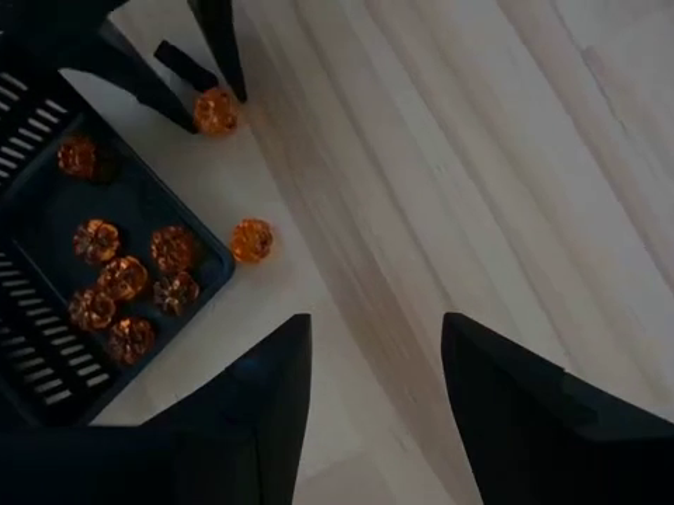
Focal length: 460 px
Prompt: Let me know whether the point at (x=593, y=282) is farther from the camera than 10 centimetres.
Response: yes

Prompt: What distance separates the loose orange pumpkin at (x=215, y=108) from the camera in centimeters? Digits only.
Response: 24.0

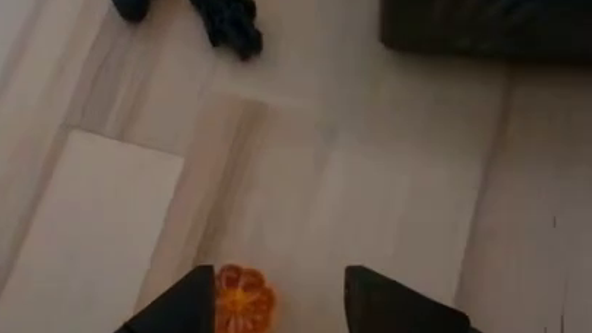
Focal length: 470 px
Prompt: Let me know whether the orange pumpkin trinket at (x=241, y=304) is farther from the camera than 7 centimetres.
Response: yes

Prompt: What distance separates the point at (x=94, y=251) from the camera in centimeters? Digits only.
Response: 14.5

